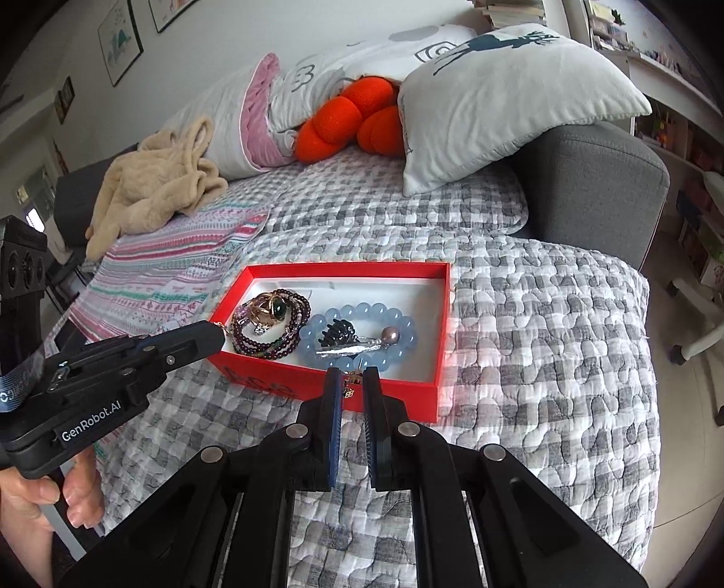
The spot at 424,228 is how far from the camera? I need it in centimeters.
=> 35.1 cm.
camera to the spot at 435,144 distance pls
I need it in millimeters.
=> Its depth is about 325 mm.
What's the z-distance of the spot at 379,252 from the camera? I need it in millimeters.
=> I'd estimate 307 mm.
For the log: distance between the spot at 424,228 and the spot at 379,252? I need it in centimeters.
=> They're about 9.0 cm apart.
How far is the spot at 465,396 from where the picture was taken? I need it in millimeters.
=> About 173 mm from the camera.
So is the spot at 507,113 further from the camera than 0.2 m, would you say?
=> Yes.
